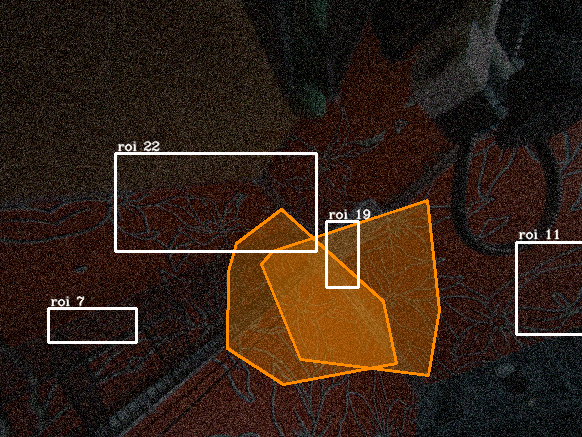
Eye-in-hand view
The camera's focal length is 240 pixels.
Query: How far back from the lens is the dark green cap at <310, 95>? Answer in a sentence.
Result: The camera is 8.6 centimeters from the dark green cap at <310, 95>.
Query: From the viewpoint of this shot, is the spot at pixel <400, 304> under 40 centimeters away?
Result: Nope.
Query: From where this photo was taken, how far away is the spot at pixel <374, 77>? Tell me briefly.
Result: Somewhere near 72.5 centimeters.
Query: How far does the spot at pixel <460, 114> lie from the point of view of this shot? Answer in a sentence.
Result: It's roughly 13.1 centimeters from the lens.
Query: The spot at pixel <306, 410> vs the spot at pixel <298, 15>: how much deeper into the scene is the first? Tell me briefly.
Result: 46.4 centimeters farther.
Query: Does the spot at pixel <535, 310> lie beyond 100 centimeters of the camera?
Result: Nope.
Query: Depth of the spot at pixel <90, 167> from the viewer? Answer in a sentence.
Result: I'd estimate 49.2 centimeters.
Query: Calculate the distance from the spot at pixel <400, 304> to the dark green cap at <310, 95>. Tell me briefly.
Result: Close to 87.5 centimeters.
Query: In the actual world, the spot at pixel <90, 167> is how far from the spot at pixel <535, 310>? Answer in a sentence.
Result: I get 109.2 centimeters.
